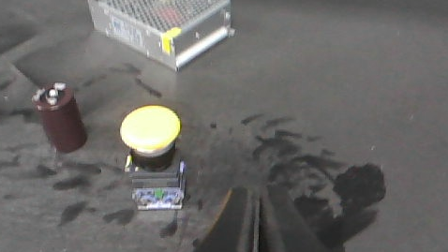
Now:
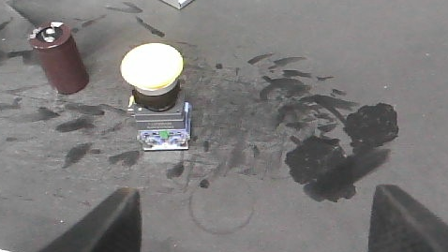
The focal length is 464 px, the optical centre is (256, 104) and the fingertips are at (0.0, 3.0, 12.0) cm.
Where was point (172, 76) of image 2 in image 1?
[169, 137]
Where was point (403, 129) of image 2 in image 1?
[390, 190]
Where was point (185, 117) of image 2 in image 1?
[179, 177]
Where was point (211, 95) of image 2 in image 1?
[205, 154]
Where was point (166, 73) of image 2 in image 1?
[163, 134]
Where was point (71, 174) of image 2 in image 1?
[66, 232]
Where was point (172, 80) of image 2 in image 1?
[169, 141]
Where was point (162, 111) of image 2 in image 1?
[158, 170]
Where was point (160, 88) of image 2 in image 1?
[157, 149]
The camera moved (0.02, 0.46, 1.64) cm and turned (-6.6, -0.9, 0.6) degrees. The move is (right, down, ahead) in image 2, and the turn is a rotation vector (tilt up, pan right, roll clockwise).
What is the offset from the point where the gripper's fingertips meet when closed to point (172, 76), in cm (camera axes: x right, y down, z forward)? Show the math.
In image 1: (169, 137)
Lens distortion: small
Without the rotation = (169, 137) rotated by (6.6, 0.9, -0.6) degrees = (177, 84)
Disparity in y = 84 - 76 = 8 px, too small to triangulate
Estimated depth ≈ 29.0 cm
Right of the camera = (x - centre x) · depth / focal length = (172 - 256) · 29.0 / 464 = -5.2 cm
Down from the camera = (y - centre y) · depth / focal length = (76 - 104) · 29.0 / 464 = -1.8 cm
Offset = (right, down, depth) - fingertips = (-5.2, -1.8, 29.0) - (0.0, 3.0, 12.0) = (-5.2, -4.8, 17.0) cm
Between the fingers? no
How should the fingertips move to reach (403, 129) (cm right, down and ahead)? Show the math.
In image 1: (390, 190)
Lens distortion: small
Without the rotation = (390, 190) rotated by (6.6, 0.9, -0.6) degrees = (397, 134)
Disparity in x = 397 - 403 = -6 px, too small to triangulate
Estimated depth ≈ 35.5 cm
Right of the camera = (x - centre x) · depth / focal length = (403 - 256) · 35.5 / 464 = 11.2 cm
Down from the camera = (y - centre y) · depth / focal length = (129 - 104) · 35.5 / 464 = 1.9 cm
Offset = (right, down, depth) - fingertips = (11.2, 1.9, 35.5) - (0.0, 3.0, 12.0) = (11.2, -1.1, 23.5) cm
Between the fingers? no
